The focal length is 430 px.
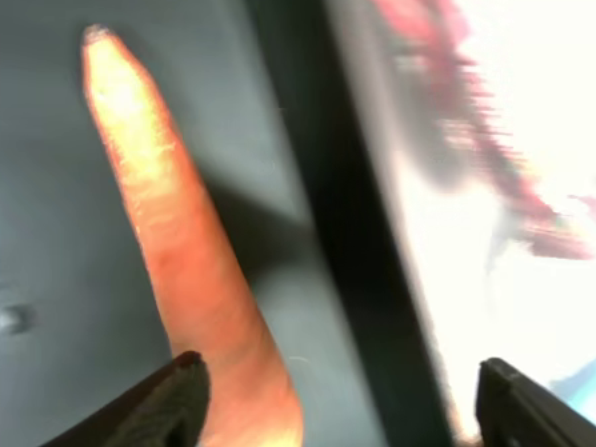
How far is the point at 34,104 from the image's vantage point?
4.44 inches

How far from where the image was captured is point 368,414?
16.3cm

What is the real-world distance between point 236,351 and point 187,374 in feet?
0.11

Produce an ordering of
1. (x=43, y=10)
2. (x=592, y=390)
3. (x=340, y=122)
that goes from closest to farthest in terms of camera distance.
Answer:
(x=43, y=10)
(x=340, y=122)
(x=592, y=390)

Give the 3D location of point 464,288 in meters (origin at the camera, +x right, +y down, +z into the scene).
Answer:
(0.068, 0.027, 0.170)

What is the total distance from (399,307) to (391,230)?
0.097ft

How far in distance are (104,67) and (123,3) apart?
17 millimetres

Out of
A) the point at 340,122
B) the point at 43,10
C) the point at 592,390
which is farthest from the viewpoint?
the point at 592,390

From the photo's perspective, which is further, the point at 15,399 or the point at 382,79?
the point at 382,79

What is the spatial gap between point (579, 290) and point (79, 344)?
0.687 feet

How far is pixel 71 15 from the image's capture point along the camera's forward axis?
0.369ft

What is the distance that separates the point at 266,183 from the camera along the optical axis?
137mm

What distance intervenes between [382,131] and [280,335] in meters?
0.08

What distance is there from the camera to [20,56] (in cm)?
11.0

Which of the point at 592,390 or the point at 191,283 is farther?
the point at 592,390

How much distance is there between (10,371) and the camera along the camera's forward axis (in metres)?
0.12

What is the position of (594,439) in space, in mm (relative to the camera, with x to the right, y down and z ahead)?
(41, 30, 56)

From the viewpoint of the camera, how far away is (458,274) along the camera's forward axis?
0.549ft

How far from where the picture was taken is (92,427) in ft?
0.21

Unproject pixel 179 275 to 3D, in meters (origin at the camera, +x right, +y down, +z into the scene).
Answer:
(-0.031, 0.014, 0.119)

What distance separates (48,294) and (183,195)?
0.140 ft

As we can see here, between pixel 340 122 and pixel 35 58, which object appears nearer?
pixel 35 58

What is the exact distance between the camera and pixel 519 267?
0.589ft
